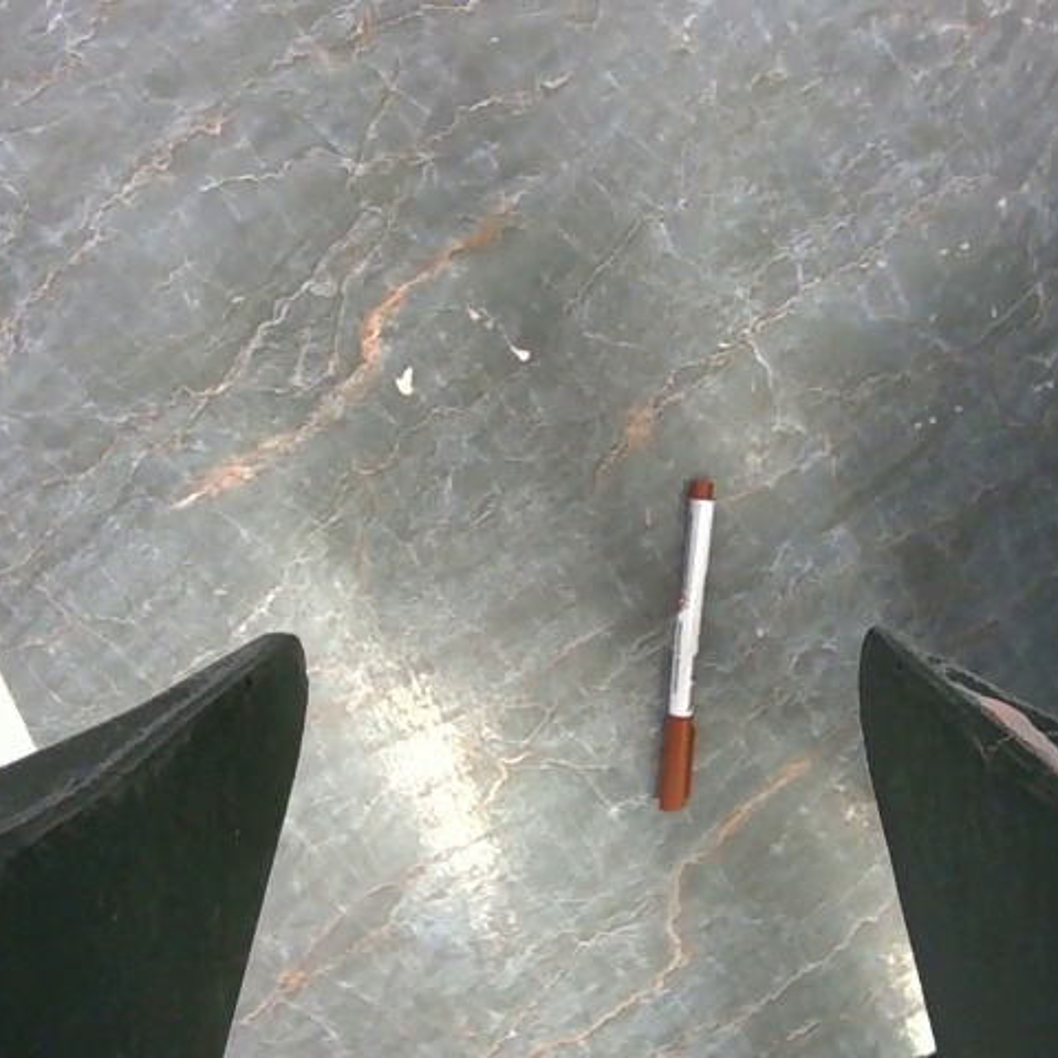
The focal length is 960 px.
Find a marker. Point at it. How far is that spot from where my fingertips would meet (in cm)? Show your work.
Where the fingertips would meet: pixel (576, 651), depth ≈ 14.9 cm
Marker: pixel (675, 754), depth ≈ 40.8 cm
Ahead = object depth − fingertip depth = 40.8 − 14.9 = 25.9 cm
Right of the fingertips ≈ 3.9 cm
Down from the fingertips ≈ 7.7 cm
Distance = √(ahead² + right² + down²) = √(25.9² + 3.9² + 7.7²) = 27.3 cm
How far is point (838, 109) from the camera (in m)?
0.402
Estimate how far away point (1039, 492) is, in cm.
43.7
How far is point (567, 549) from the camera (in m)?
0.398
